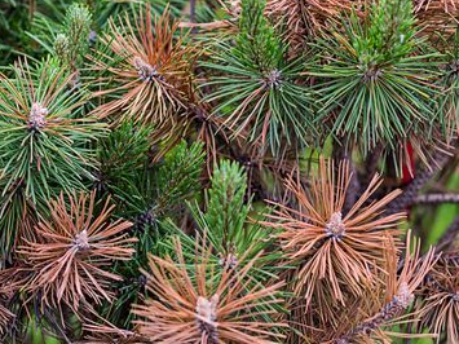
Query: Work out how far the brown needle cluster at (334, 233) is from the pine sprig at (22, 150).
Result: 20.7 centimeters
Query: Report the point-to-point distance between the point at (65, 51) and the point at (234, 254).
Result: 19.2 centimeters
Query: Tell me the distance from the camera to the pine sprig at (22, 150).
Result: 76.3 centimeters
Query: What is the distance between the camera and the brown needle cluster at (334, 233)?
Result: 75.5 centimeters
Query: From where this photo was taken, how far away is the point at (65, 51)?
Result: 82.6 centimeters
